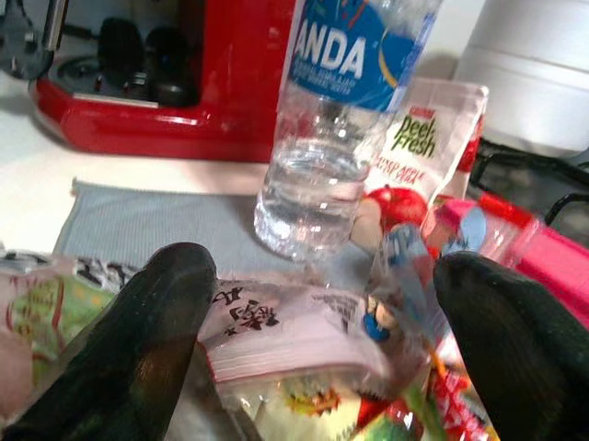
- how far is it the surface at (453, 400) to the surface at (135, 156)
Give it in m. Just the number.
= 0.291
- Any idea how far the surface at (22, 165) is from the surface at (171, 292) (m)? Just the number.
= 0.266
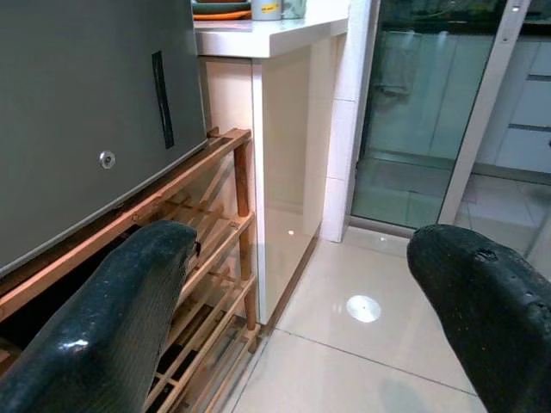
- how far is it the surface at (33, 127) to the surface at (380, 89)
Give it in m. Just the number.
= 1.064
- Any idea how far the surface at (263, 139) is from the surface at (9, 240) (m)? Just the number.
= 0.433
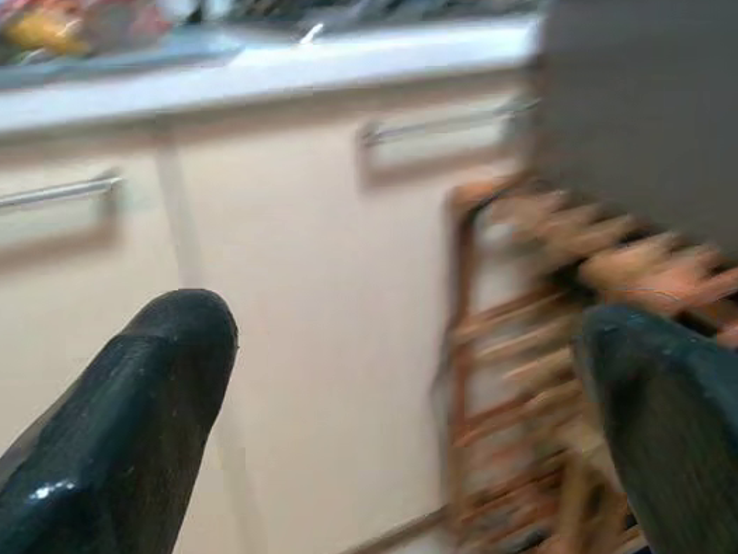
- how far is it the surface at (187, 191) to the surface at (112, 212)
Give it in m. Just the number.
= 0.067
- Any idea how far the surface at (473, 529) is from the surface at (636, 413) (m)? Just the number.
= 0.931
